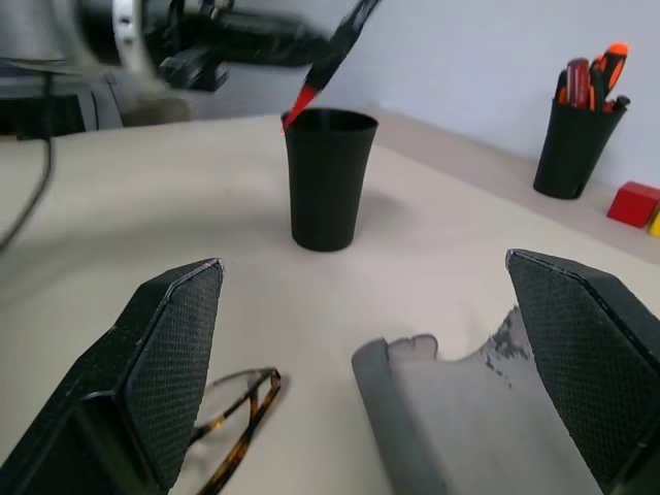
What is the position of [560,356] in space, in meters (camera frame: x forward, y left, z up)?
(0.078, -0.045, -0.021)

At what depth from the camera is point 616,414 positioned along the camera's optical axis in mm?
63

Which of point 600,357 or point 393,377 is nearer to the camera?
point 600,357

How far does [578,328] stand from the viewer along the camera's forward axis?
0.073 metres

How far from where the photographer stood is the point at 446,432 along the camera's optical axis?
224 mm

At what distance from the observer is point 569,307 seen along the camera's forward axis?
7.6 centimetres

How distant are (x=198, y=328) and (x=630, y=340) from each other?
0.251 feet

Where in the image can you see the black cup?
[328,176]

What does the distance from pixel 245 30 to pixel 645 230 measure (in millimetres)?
492

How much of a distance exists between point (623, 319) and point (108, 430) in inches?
3.17

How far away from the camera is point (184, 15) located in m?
0.238

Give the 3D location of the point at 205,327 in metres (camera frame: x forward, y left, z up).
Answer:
(0.089, 0.027, -0.018)

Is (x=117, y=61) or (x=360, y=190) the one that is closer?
(x=117, y=61)

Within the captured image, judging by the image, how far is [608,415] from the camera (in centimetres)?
6.5

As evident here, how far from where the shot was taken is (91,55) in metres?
0.241

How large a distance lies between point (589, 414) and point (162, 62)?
26.9 centimetres

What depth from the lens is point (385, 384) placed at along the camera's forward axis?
0.220 meters

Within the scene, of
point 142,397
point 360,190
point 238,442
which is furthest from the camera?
point 360,190
